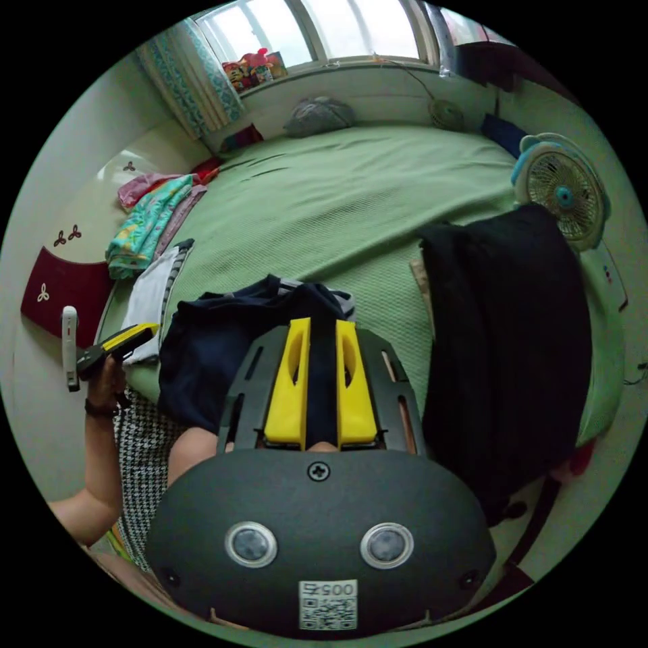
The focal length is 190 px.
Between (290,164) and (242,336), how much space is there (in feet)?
2.386

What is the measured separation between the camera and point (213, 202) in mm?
626

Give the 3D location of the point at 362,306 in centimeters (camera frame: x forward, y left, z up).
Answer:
(29.6, -5.8, 3.5)

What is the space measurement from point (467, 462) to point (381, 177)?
61.8 cm

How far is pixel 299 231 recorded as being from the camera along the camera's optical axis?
397 millimetres

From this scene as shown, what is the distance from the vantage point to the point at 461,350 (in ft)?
0.506

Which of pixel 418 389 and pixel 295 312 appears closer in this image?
pixel 418 389

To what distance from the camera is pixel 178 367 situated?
0.343 m

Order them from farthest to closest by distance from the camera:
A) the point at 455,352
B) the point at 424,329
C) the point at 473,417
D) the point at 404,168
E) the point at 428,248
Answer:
the point at 404,168
the point at 424,329
the point at 428,248
the point at 455,352
the point at 473,417

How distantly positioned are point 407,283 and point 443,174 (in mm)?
451

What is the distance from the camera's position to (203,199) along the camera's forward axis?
0.692m

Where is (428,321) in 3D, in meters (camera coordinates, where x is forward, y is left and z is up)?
(0.260, -0.154, 0.010)

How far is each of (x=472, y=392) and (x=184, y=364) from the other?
19.33 inches

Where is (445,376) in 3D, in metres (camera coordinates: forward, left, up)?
(0.169, -0.123, -0.050)

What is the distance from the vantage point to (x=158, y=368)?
1.213 ft

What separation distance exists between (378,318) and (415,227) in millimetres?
194

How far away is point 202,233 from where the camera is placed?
52.3cm

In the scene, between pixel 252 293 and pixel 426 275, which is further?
pixel 252 293

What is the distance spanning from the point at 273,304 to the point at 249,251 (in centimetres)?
19.9

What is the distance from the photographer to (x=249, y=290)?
346mm

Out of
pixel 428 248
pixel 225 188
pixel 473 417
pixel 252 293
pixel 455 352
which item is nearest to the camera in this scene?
pixel 473 417

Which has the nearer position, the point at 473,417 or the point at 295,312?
the point at 473,417

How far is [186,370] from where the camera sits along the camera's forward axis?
13.32 inches
